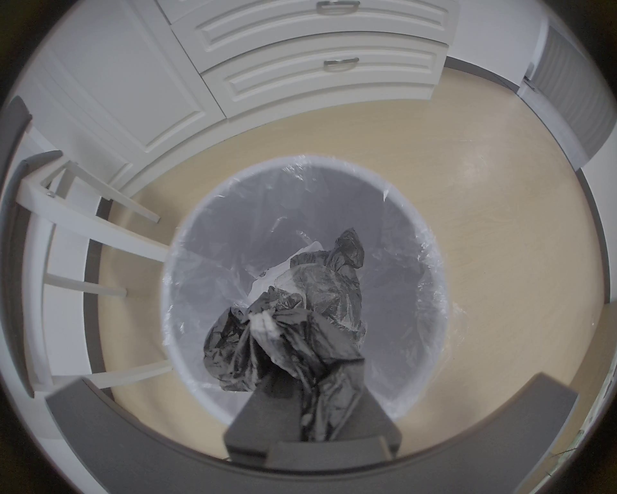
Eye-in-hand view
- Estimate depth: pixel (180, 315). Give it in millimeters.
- 123 mm
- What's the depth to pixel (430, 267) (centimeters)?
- 9.8 cm
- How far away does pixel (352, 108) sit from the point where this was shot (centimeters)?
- 47.5 cm
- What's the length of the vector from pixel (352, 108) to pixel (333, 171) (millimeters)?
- 568 mm
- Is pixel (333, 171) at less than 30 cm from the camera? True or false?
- true
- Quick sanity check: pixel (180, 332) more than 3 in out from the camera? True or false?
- true
